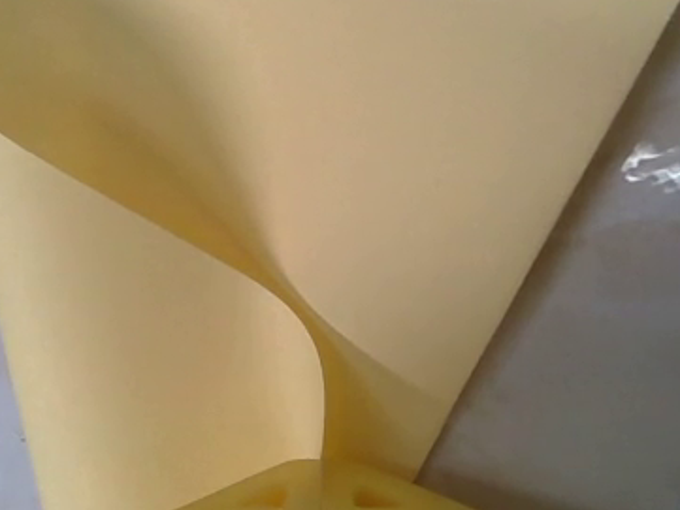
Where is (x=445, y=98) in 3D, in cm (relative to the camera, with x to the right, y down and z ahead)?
(1.1, -1.7, 7.9)

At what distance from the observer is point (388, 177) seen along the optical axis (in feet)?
0.274

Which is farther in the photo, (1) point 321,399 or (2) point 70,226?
(2) point 70,226

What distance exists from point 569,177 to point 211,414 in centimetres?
5.7

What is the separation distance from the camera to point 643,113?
0.235 ft

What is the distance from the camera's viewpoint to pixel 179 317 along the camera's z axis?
0.102 m

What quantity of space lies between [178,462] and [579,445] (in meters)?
0.056

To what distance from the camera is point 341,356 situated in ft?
0.291

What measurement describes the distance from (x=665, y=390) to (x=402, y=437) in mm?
29

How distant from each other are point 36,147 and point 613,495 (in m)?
0.094

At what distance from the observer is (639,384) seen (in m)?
0.074

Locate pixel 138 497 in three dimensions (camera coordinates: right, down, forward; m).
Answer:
(-0.030, 0.036, 0.110)

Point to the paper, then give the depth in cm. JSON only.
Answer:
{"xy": [358, 44], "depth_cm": 8.4}

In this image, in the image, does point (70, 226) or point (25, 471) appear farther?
point (25, 471)

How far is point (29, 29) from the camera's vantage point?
0.116 metres

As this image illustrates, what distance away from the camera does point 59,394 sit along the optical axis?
11.6 cm

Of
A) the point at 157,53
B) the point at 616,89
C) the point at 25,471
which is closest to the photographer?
the point at 616,89

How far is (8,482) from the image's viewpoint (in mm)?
142
